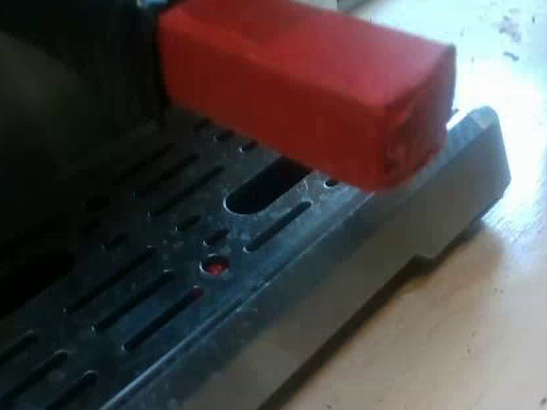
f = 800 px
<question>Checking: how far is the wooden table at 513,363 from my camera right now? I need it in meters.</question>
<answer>The wooden table at 513,363 sits about 0.314 meters away.</answer>
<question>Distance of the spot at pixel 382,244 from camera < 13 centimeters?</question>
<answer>no</answer>
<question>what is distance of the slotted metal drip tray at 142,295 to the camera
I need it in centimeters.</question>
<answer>Approximately 28.7 centimeters.</answer>
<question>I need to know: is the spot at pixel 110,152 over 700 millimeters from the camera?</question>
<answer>no</answer>
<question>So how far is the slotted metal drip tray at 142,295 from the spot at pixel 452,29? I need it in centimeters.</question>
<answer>Around 34.6 centimeters, point to point.</answer>
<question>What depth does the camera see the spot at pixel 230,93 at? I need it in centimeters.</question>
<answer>Around 12.9 centimeters.</answer>
